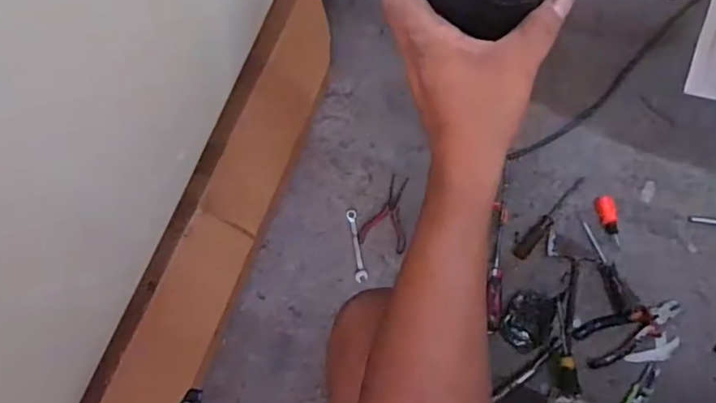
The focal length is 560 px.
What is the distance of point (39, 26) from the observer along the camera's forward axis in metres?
0.283

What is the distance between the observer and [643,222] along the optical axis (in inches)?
39.78

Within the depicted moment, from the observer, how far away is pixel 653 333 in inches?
37.15

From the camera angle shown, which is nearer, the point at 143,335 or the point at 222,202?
the point at 143,335

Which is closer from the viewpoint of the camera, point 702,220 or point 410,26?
point 410,26

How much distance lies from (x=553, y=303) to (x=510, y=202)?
212 mm

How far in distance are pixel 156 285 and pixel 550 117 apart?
0.826 metres

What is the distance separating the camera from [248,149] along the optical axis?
746 mm

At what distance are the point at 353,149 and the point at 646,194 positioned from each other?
0.551 meters

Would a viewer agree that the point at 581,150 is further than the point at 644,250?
Yes

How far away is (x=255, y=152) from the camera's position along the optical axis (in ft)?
2.490

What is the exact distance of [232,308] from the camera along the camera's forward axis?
3.253 feet

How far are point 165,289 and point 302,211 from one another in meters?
0.410

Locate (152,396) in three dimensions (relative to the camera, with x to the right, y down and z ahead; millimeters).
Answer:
(-251, 239, 685)

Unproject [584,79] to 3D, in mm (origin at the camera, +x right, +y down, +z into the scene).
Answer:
(463, -249, 1147)

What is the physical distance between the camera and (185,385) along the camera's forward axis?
0.724 metres

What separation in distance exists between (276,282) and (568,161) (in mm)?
600

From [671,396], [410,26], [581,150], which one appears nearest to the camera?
[410,26]

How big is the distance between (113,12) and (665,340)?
96.4 cm

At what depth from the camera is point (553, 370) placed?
91.5 cm

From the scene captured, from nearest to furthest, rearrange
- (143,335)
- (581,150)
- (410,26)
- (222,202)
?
(410,26) < (143,335) < (222,202) < (581,150)

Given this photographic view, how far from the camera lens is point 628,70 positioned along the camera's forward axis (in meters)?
1.136

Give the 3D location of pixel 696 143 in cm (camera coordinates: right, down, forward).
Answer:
(65.7, -11.3, 108.7)
